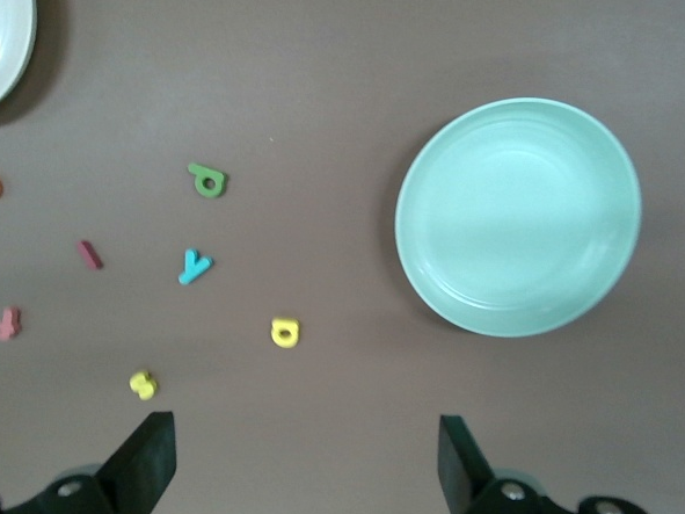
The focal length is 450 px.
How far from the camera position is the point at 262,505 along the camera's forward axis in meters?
0.473

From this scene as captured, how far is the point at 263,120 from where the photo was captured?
1.258 ft

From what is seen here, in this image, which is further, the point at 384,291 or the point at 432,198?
the point at 384,291

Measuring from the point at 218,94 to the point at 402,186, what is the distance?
0.573ft

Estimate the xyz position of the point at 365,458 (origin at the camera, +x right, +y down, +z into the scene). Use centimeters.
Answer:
(2.4, 20.6, 45.4)

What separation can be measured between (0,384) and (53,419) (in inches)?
2.49

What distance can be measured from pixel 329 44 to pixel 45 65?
9.62 inches

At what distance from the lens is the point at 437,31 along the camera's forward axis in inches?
14.32

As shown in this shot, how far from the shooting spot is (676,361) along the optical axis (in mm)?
416

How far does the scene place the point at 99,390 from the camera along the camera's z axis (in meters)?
0.449

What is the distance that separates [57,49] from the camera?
0.378m

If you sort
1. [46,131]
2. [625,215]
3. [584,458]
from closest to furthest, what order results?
[625,215] < [46,131] < [584,458]

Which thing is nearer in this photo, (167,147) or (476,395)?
(167,147)

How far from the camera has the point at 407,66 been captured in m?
0.370

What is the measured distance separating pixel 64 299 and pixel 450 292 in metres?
0.365

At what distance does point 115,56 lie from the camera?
0.377 meters

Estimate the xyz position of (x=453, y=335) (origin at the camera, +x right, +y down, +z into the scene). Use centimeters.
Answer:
(10.4, 7.4, 42.0)

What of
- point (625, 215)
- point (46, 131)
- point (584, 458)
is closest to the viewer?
point (625, 215)

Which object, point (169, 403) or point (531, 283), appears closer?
point (531, 283)

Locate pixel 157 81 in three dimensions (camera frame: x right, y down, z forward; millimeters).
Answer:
(-158, -149, 380)

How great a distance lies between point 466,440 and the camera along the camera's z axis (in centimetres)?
12.8

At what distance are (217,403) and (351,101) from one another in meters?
0.315

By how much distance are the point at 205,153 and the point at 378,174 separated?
15.2 centimetres
